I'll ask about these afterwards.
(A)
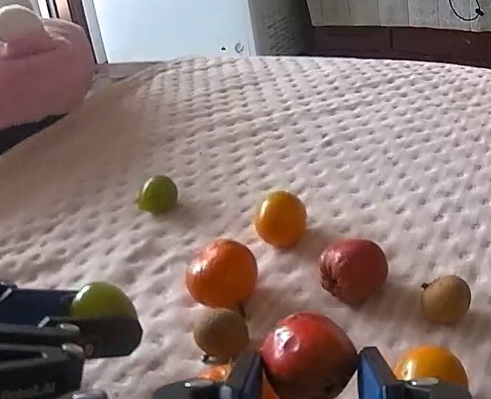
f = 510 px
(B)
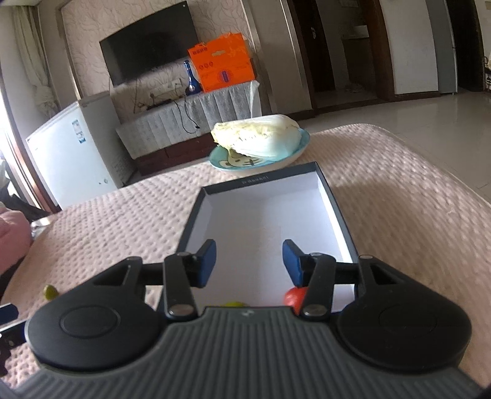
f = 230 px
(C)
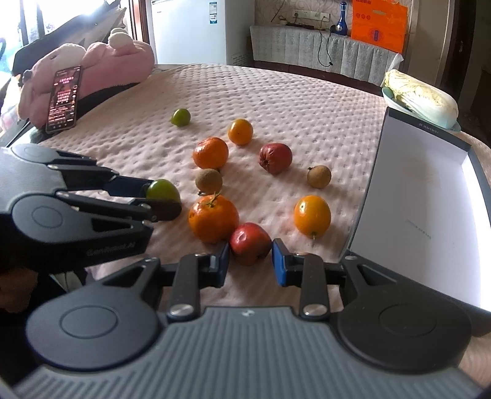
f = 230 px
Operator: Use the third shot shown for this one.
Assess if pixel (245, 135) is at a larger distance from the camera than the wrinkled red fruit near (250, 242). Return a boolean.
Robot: true
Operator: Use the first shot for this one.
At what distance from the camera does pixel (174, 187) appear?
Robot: about 37.4 cm
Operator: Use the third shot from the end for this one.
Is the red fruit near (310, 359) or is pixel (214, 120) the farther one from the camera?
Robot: pixel (214, 120)
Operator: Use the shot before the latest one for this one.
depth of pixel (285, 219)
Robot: about 29.2 cm
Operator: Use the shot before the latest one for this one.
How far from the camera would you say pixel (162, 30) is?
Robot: about 155.9 cm
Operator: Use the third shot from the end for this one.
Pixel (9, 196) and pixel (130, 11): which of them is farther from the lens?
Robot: pixel (130, 11)
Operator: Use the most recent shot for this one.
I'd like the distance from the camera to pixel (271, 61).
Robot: about 172.8 cm
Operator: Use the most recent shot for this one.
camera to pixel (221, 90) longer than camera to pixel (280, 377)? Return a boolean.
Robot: true
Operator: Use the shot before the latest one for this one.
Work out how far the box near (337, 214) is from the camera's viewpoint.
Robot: about 22.3 cm
